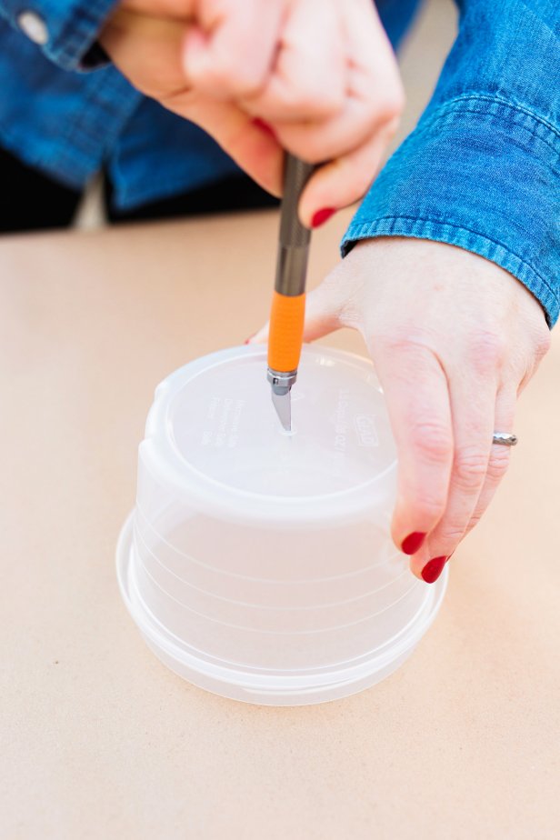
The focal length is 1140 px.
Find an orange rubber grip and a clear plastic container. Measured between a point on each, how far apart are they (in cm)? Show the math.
Orange rubber grip: pixel (285, 332), depth ≈ 41.4 cm
Clear plastic container: pixel (270, 534), depth ≈ 39.6 cm
Gap in the image plane ≈ 7.2 cm
Depth gap = 41.4 - 39.6 = 1.8 cm
Total distance = √(gap in the image plane² + depth gap²) = √(7.2² + 1.8²) = 7.4 cm
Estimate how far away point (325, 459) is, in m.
0.435
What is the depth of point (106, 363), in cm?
56.5
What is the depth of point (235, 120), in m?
0.378
